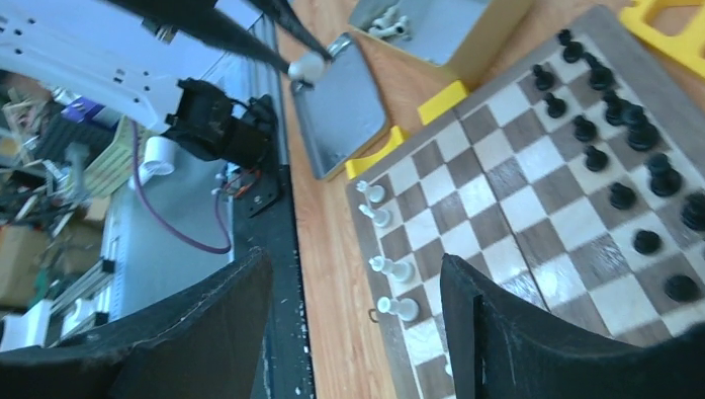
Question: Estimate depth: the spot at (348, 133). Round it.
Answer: I'd say 53cm.

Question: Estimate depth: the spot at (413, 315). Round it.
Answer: I'd say 36cm.

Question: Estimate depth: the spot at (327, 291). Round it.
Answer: I'd say 48cm.

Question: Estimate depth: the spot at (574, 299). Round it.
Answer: I'd say 28cm.

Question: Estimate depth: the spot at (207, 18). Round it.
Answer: I'd say 22cm.

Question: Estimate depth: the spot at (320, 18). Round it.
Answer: I'd say 67cm.

